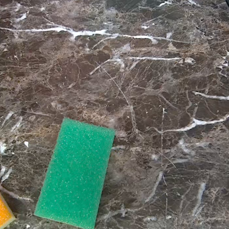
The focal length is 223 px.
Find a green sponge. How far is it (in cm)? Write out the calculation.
Location: (75, 174)
Opposite edges: (63, 222), (90, 124)
Span in pixels = sqrt((90 - 63)^2 + (222 - 124)^2) = 102 px
Physical span ≈ 11.4 cm
Distance from the camera = focal length * physical span / span in pixels = 223 * 11.4 / 102 = 24.9 cm
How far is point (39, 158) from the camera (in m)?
0.288
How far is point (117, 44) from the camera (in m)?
0.363
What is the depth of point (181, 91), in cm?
33.1
